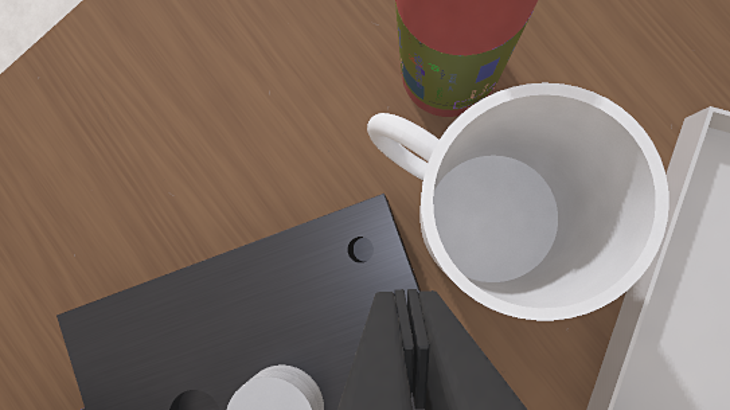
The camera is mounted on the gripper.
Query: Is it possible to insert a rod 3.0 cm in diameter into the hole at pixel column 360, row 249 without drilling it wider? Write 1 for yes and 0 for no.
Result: 0
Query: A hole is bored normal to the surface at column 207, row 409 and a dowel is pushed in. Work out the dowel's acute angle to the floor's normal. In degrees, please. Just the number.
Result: 0
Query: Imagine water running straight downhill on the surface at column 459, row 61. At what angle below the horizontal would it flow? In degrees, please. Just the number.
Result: 90
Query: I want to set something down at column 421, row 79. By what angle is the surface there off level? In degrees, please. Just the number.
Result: 90
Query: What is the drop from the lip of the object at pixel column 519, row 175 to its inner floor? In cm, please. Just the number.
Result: 10.8
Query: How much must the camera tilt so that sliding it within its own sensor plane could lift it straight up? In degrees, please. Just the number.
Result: 82
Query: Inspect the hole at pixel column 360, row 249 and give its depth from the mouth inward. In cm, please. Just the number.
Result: 2.3
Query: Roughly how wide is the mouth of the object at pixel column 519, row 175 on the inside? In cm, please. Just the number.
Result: 7.8
